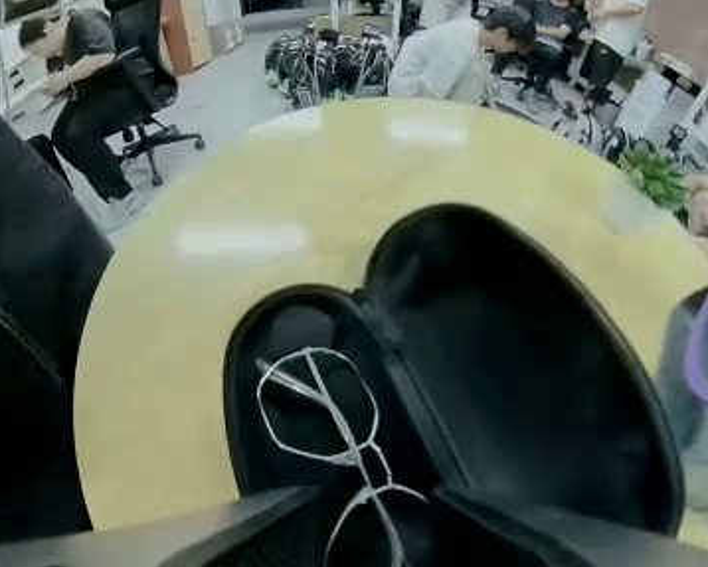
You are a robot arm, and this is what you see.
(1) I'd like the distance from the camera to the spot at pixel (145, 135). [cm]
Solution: Around 161.7 cm.
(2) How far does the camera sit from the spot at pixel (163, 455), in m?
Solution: The camera is 0.121 m from the spot at pixel (163, 455).
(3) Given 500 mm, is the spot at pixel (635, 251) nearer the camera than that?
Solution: Yes
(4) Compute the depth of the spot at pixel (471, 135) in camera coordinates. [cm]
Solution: Depth: 31.6 cm.
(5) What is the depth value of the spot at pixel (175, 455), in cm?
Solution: 12.1 cm or so.
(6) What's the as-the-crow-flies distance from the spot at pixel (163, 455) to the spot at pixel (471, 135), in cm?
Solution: Around 39.2 cm.
